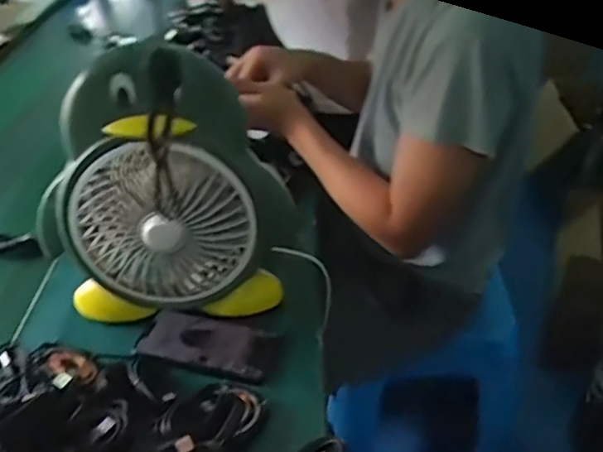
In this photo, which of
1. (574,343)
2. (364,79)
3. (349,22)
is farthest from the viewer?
(574,343)

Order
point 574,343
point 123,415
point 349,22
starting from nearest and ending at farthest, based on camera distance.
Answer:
1. point 123,415
2. point 349,22
3. point 574,343

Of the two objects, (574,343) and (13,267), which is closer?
(13,267)

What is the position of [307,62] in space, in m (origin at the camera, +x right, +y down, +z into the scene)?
(0.011, -0.285, 1.034)

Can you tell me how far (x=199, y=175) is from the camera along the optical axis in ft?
1.93

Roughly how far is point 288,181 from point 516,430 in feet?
2.17

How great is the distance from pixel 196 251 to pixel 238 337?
103 mm

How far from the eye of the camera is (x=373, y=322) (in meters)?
0.94

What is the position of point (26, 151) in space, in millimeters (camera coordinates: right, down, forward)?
(-465, -127, 1003)

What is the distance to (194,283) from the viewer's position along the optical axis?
65.3 centimetres

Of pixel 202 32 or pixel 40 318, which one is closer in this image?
pixel 40 318

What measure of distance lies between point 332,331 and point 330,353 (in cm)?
5.3

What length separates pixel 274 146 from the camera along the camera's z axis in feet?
3.07

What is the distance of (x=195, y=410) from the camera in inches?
20.48

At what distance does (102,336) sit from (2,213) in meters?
0.32

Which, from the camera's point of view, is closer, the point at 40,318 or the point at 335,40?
the point at 40,318

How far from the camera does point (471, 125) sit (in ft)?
2.43

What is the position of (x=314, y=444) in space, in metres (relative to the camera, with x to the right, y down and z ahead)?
(0.011, 0.193, 0.524)

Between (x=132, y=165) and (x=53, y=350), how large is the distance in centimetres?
19.6

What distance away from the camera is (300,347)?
62.3cm

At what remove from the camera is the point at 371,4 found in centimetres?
96.8

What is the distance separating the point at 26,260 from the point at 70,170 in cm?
23.7

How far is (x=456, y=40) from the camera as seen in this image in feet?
2.02
